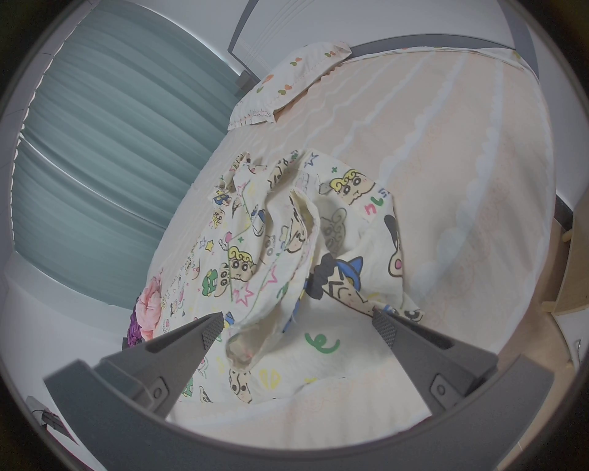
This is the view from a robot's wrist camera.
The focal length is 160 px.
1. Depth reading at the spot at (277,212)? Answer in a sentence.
From the lens, the spot at (277,212) is about 188 millimeters away.
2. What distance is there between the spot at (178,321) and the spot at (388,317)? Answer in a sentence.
A string stretched from the spot at (178,321) to the spot at (388,317) would measure 409 millimeters.
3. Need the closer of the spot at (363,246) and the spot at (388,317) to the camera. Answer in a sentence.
Comparing how far the spot at (363,246) and the spot at (388,317) are from the camera, the nearer is the spot at (388,317).
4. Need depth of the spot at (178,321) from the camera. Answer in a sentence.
In this image, the depth of the spot at (178,321) is roughly 284 millimeters.
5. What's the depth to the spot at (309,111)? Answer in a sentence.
The spot at (309,111) is at a depth of 290 millimeters.
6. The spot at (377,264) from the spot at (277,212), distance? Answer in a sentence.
As the crow flies, the spot at (377,264) to the spot at (277,212) is 128 millimeters.
